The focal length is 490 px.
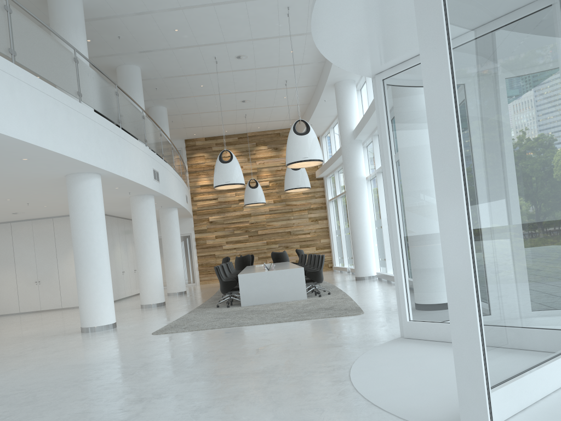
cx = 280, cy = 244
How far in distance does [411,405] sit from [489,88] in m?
2.14

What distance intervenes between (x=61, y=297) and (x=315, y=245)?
1094 centimetres

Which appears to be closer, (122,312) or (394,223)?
(394,223)

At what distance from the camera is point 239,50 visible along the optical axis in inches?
519

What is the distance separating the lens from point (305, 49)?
13.6 meters

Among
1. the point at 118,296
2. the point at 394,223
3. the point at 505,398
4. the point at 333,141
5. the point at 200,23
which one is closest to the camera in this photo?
the point at 505,398

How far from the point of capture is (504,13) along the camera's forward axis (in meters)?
2.48

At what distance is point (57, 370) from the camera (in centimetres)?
603

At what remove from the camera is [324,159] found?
22.0 meters

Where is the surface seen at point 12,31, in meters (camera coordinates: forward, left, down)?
(6.92, 3.82, -3.03)

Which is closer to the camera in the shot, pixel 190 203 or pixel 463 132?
pixel 463 132

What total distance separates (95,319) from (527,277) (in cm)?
854

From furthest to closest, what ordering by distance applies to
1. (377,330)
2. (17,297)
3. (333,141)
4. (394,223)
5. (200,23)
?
1. (333,141)
2. (17,297)
3. (200,23)
4. (377,330)
5. (394,223)

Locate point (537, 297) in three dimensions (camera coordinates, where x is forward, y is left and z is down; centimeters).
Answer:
(246, -130, 27)

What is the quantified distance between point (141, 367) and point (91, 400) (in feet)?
3.95

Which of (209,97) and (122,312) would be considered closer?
(122,312)

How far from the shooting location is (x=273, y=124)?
69.9 ft

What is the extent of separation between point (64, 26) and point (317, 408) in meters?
9.18

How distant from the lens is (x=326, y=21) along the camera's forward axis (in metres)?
4.22

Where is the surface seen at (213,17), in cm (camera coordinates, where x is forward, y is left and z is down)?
(1123, 154, -524)

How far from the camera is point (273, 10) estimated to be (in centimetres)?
1122

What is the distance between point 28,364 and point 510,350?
6.34 metres

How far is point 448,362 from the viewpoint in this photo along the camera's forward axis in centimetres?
443
